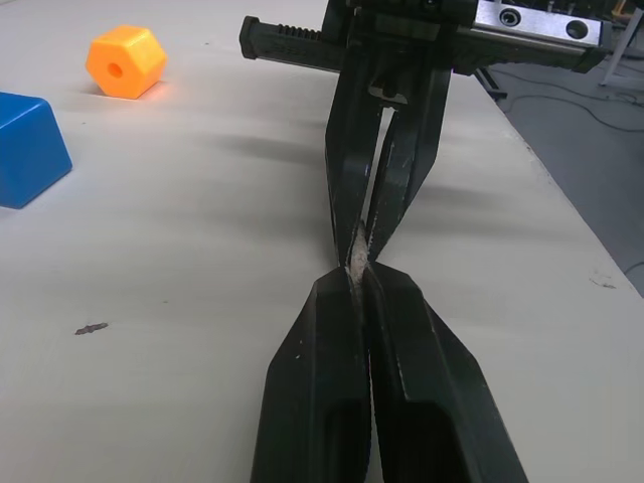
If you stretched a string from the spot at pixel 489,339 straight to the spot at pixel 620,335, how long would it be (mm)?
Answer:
~42mm
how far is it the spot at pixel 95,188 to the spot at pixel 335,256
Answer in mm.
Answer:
~97mm
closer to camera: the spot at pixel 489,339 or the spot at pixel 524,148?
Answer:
the spot at pixel 489,339
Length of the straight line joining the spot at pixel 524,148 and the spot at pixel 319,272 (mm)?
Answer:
~150mm
